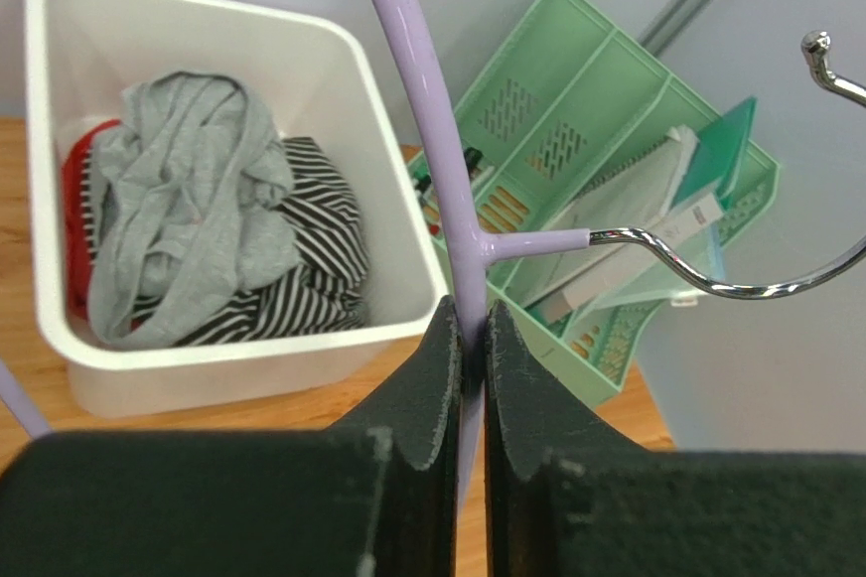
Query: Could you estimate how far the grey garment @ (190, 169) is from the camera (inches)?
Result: 19.1 inches, roughly.
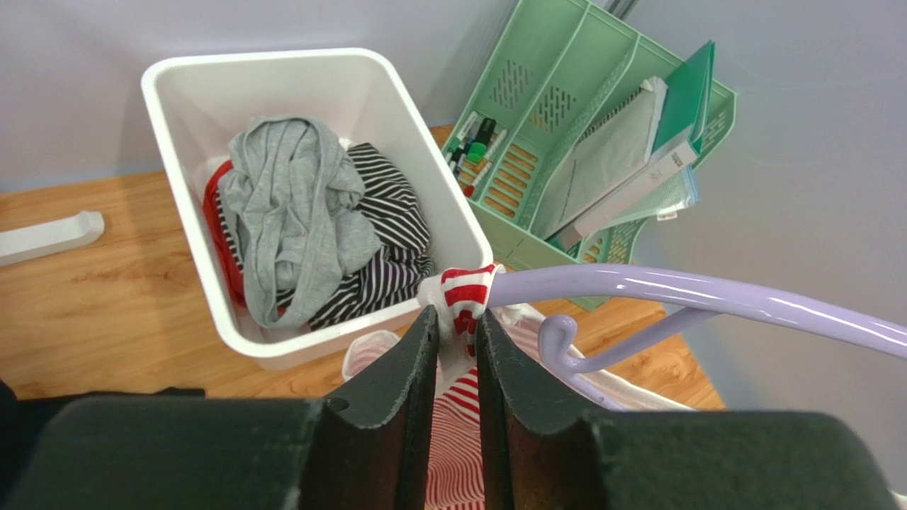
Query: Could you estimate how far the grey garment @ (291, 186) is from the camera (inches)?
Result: 18.5 inches, roughly.
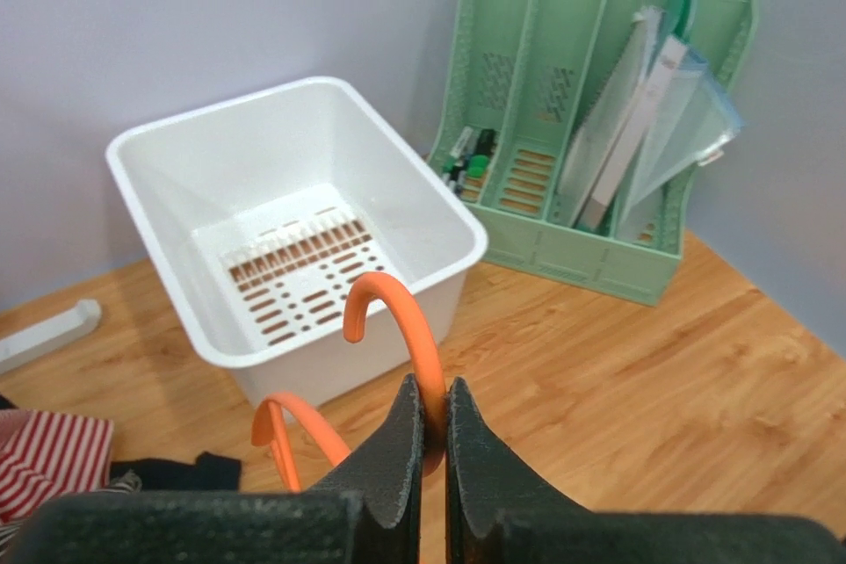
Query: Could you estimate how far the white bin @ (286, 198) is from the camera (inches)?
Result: 30.0 inches, roughly.
